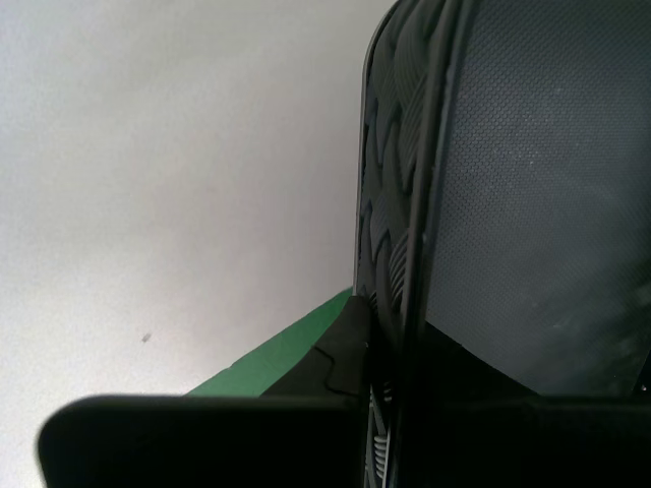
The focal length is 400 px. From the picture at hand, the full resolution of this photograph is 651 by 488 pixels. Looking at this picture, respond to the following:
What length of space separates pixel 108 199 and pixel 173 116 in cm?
4.1

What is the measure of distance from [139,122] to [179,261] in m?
0.055

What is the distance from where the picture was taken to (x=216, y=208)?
160 mm

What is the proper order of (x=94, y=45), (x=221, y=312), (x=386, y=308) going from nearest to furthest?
1. (x=386, y=308)
2. (x=94, y=45)
3. (x=221, y=312)

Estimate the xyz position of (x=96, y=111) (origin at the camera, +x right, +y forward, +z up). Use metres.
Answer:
(-0.086, 0.144, 0.050)

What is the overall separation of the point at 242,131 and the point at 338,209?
50 millimetres

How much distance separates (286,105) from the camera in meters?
0.156

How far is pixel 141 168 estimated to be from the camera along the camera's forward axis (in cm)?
15.1

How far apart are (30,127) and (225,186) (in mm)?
70

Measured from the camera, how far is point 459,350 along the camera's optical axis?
0.072 metres

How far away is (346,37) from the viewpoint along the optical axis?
15.3cm

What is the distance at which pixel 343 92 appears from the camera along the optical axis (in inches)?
6.27

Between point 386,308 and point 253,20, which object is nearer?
point 386,308

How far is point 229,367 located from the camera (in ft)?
0.579

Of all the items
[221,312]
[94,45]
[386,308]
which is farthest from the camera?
[221,312]

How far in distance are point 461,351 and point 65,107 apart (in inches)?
6.08

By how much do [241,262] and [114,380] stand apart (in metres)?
0.075

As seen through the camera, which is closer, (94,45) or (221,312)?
(94,45)

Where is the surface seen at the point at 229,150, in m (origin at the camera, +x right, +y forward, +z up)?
(-0.041, 0.156, 0.038)

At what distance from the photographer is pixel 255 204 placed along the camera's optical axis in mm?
163

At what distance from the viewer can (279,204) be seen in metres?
0.166

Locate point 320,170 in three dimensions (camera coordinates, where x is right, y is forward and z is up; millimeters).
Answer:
(-5, 166, 32)

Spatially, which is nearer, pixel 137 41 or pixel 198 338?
pixel 137 41
